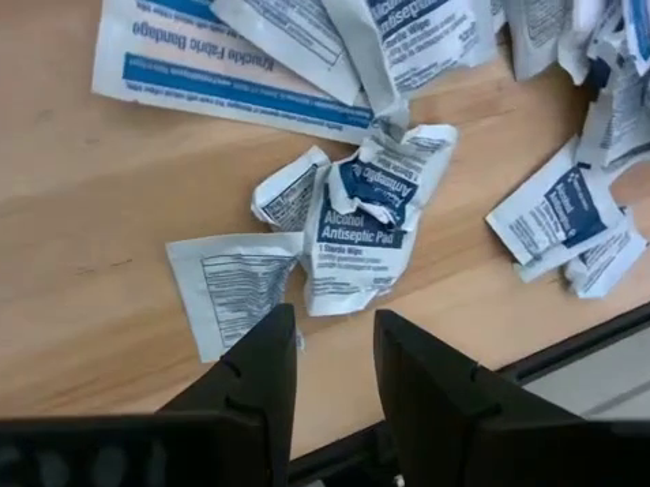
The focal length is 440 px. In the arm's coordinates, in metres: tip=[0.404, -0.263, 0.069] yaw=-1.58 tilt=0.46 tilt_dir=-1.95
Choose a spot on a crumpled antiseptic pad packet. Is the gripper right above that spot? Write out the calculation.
Crumpled antiseptic pad packet: at (371, 220)
Where the gripper would land: (273, 248)
Error right in the image ≈ 0.037 m
Error up in the image ≈ 0.003 m
Image right, in the arm's axes = (cos(yaw), sin(yaw)) = (cos(-1.58), sin(-1.58)) = (-0.009, -1.000)
Image up, in the arm's axes = (-sin(yaw), cos(yaw)) = (1.000, -0.009)
Move = error right × image right + error up × image up = 0.037 × (-0.009, -1.000) + 0.003 × (1.000, -0.009) = (0.003, -0.037) m
New position = tip + move = (0.404, -0.263) + (0.003, -0.037) = (0.407, -0.300) m
Distance to move = √(0.003² + (-0.037)²) = 0.037 m
Lined up (within 0.02 m)? 0.037 ≥ 0.02, so no
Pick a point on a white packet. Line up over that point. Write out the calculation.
White packet: at (225, 285)
Where the gripper would land: (273, 248)
Error right in the image ≈ -0.016 m
Error up in the image ≈ -0.011 m
Image right, in the arm's axes = (cos(yaw), sin(yaw)) = (cos(-1.58), sin(-1.58)) = (-0.009, -1.000)
Image up, in the arm's axes = (-sin(yaw), cos(yaw)) = (1.000, -0.009)
Move = error right × image right + error up × image up = -0.016 × (-0.009, -1.000) + (-0.011) × (1.000, -0.009) = (-0.011, 0.016) m
New position = tip + move = (0.404, -0.263) + (-0.011, 0.016) = (0.393, -0.247) m
Distance to move = √((-0.011)² + 0.016²) = 0.019 m
Lined up to begin with (within 0.02 m)? 0.019 < 0.02, so yes
